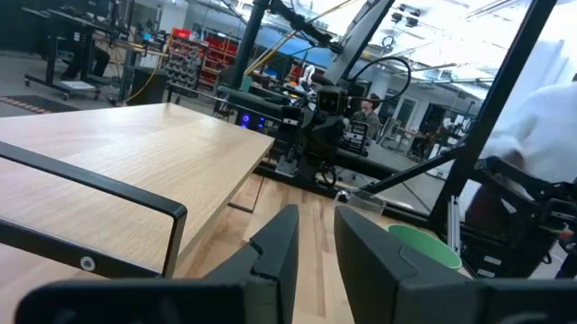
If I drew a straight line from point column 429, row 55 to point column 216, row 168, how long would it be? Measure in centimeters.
500.6 centimeters
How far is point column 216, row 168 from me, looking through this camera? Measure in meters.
I'd say 0.297 meters.
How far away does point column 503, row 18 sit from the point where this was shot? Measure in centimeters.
Roughly 414.1 centimeters.
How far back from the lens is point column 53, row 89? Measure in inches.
Around 137.1 inches.
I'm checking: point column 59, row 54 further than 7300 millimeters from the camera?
no
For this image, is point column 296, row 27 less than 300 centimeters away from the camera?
yes
